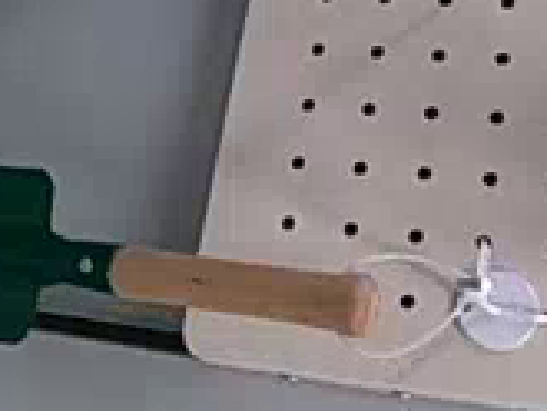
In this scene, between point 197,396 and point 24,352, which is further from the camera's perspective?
point 24,352

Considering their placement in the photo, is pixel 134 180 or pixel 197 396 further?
pixel 134 180

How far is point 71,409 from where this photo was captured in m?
0.354

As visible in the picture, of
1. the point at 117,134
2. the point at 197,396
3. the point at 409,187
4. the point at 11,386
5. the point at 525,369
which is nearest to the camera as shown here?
the point at 525,369

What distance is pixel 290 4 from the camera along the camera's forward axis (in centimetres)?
35.8

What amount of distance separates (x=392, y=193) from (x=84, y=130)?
18.0 centimetres

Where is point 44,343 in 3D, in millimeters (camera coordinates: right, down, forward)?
(-114, 70, 366)

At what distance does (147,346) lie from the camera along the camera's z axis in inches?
13.00

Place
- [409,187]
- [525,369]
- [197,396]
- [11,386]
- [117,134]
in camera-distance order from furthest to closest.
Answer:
[117,134]
[11,386]
[197,396]
[409,187]
[525,369]

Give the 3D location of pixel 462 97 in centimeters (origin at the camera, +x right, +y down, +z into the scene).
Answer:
(8.6, -4.9, 32.3)

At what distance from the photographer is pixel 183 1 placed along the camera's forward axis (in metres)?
0.409

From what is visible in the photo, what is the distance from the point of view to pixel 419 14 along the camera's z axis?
34.0 centimetres

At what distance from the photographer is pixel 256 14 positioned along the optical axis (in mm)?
361

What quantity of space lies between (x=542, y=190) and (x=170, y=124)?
0.194m

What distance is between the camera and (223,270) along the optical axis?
222 mm

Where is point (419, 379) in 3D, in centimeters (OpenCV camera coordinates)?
(6.1, 7.2, 29.2)

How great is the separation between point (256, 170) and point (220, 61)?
8.5cm

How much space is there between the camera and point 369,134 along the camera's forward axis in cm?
32.9

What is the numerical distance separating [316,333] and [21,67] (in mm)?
240

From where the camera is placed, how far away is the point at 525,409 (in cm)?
28.3

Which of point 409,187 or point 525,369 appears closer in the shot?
point 525,369

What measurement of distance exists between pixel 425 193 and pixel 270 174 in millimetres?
72

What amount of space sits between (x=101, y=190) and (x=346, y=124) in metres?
0.140
